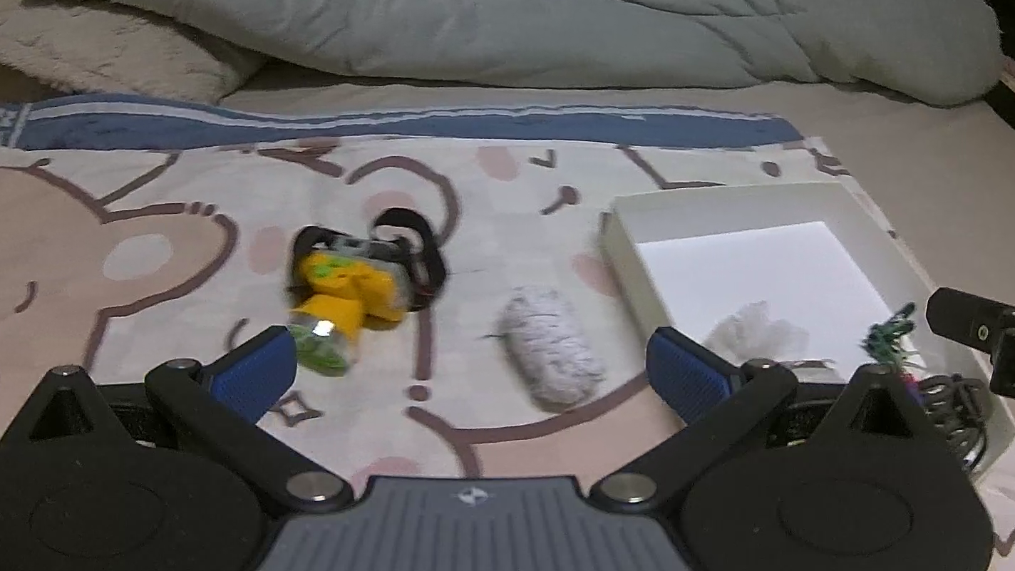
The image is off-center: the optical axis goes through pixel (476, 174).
Camera-frame coordinates of the small white speckled roll (x forward, y left, z up), in meters? -> (0.319, -0.043, -0.076)
